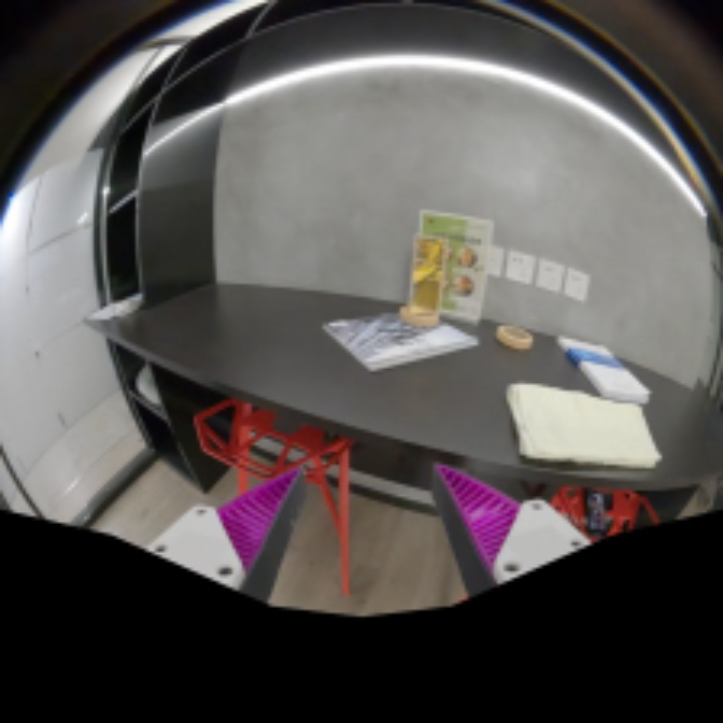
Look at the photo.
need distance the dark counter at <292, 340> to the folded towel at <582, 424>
Measured point to point, the dark counter at <292, 340> and the folded towel at <582, 424> are 606 millimetres apart.
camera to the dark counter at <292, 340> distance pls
Relative to the camera, the dark counter at <292, 340> sits at a depth of 619 millimetres.
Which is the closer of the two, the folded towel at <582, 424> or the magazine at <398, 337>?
Between the magazine at <398, 337> and the folded towel at <582, 424>, the nearer to the camera turns out to be the folded towel.
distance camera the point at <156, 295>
Looking through the camera, the point at <156, 295> is about 854 millimetres away.
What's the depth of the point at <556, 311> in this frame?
The point at <556, 311> appears at a camera distance of 721 millimetres.
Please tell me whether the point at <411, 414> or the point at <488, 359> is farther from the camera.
Looking at the point at <411, 414> and the point at <488, 359>, the one further back is the point at <488, 359>.
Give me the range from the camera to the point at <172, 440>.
The range from the camera to the point at <172, 440> is 1399 millimetres.
